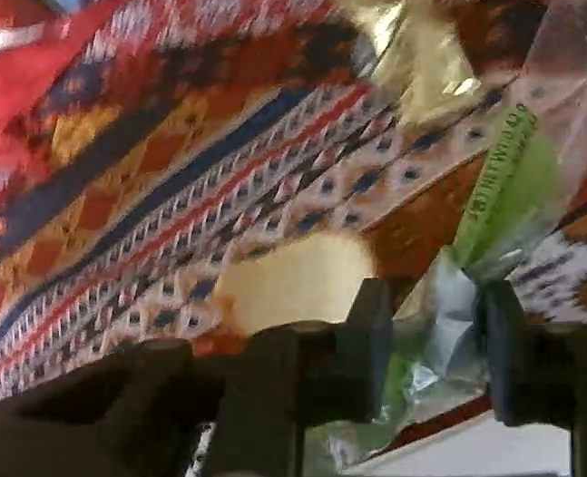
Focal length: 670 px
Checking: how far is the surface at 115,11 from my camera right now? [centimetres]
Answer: 34.1
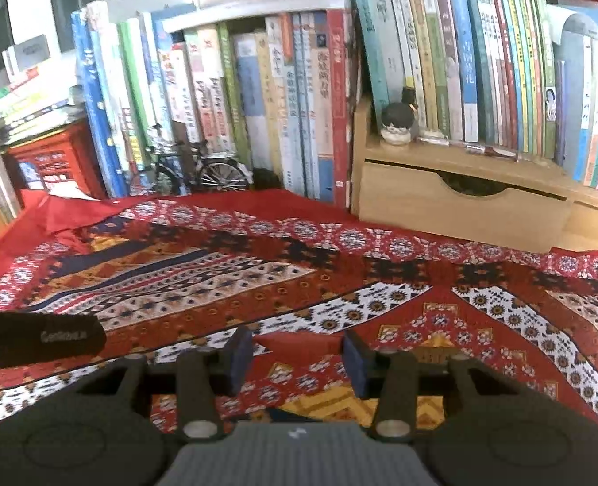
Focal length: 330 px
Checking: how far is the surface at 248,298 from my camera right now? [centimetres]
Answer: 29.3
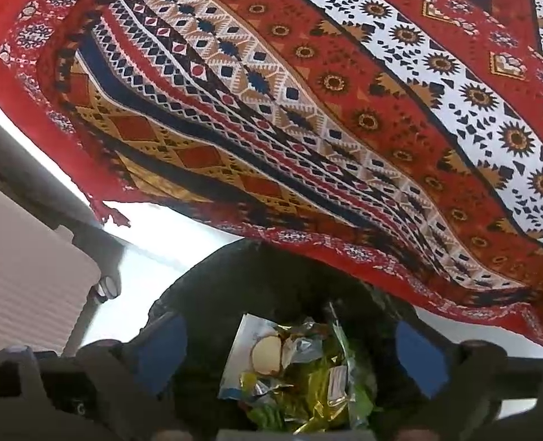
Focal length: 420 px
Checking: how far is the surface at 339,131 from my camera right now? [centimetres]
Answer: 18.6
